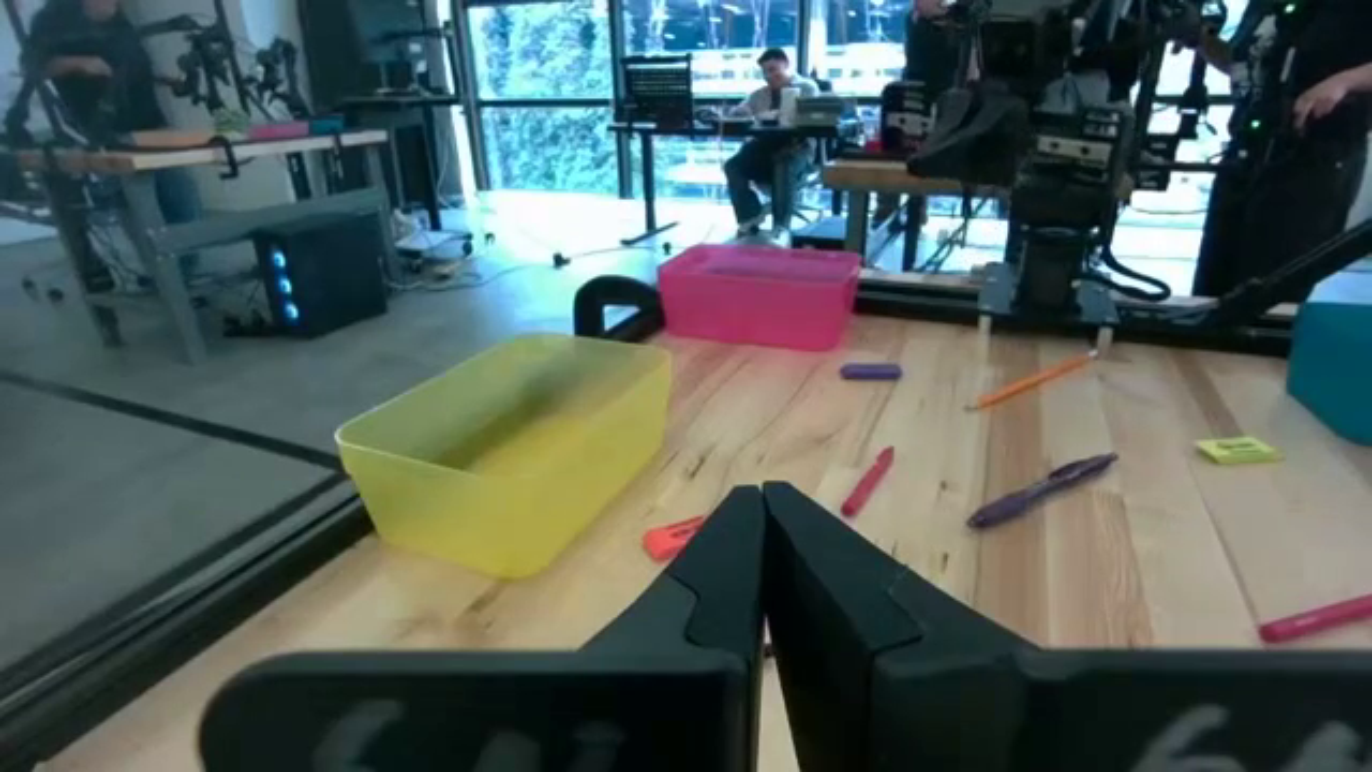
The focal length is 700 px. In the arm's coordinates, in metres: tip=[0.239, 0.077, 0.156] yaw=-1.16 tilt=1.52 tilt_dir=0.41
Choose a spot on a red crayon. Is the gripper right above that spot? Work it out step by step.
Red crayon: pixel (1274, 631)
Where the gripper would land: below the picture
Gap right in the picture ≈ 0.251 m
Gap up in the picture ≈ 0.153 m
Picture right, in the arm's axes = (cos(yaw), sin(yaw)) = (cos(-1.16), sin(-1.16)) = (0.399, -0.917)
Picture up, in the arm's axes = (-sin(yaw), cos(yaw)) = (0.917, 0.399)
Move = gap right * picture right + gap up * picture up = 0.251 * (0.399, -0.917) + 0.153 * (0.917, 0.399) = (0.240, -0.169) m
Target = tip + move = (0.239, 0.077) + (0.240, -0.169) = (0.479, -0.092) m
Length of the move = sqrt(0.240^2 + (-0.169)^2) = 0.294 m
Lined up (within 0.02 m)? 0.294 >= 0.02, so no
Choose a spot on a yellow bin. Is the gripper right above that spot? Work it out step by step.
Yellow bin: pixel (498, 453)
Where the gripper would land: below the picture
Gap right in the picture ≈ -0.146 m
Gap up in the picture ≈ 0.329 m
Picture right, in the arm's axes = (cos(yaw), sin(yaw)) = (cos(-1.16), sin(-1.16)) = (0.399, -0.917)
Picture up, in the arm's axes = (-sin(yaw), cos(yaw)) = (0.917, 0.399)
Move = gap right * picture right + gap up * picture up = -0.146 * (0.399, -0.917) + 0.329 * (0.917, 0.399) = (0.243, 0.265) m
Target = tip + move = (0.239, 0.077) + (0.243, 0.265) = (0.482, 0.342) m
Length of the move = sqrt(0.243^2 + 0.265^2) = 0.360 m
Lined up (within 0.02 m)? 0.360 >= 0.02, so no
